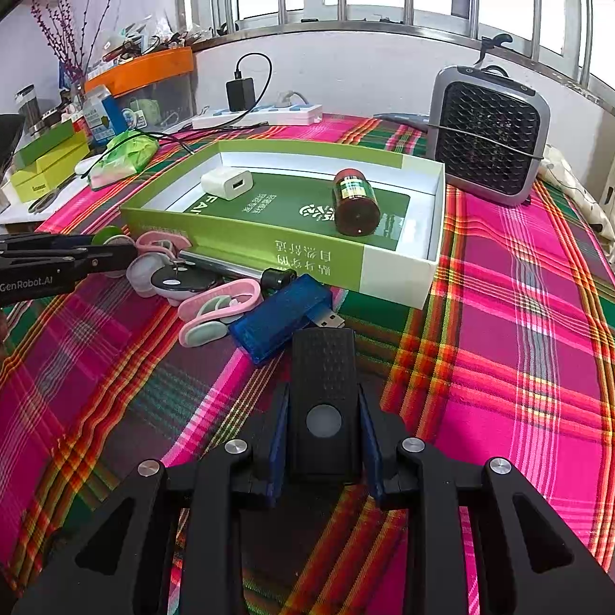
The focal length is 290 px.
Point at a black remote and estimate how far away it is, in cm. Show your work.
Position in the image: (323, 421)
Edges: (289, 404), (358, 406)
Size in pixels = √((358 - 289)² + (406 - 404)²) = 69 px
Actual size ≈ 2.5 cm
Depth = focal length × actual size / size in pixels = 290 × 2.5 / 69 = 10.5 cm
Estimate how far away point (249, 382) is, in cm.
13.3
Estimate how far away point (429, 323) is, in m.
0.15
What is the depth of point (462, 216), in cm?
21.8
